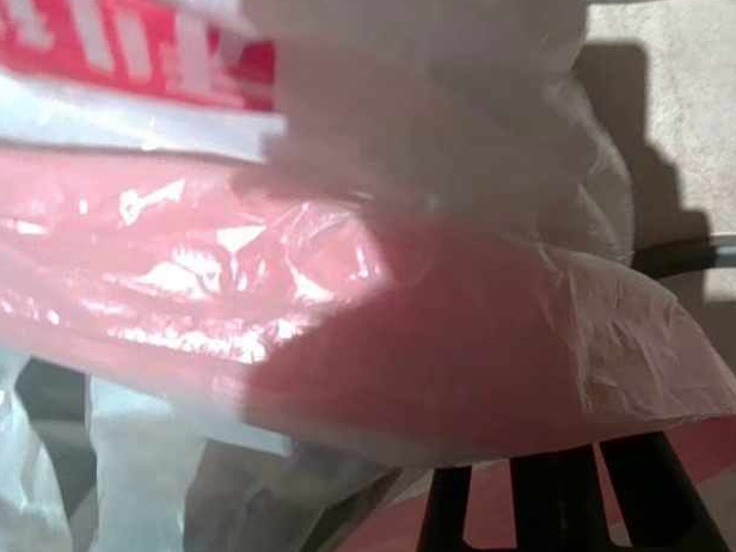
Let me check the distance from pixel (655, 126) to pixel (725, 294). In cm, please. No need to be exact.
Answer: ~9 cm
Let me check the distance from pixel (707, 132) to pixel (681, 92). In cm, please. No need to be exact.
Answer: ~2 cm
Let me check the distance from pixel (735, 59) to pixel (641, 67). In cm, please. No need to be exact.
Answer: ~4 cm
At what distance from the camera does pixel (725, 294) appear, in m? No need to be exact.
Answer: ~0.35 m
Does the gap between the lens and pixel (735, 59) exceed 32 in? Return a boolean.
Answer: False
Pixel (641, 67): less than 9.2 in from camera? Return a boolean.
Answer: False
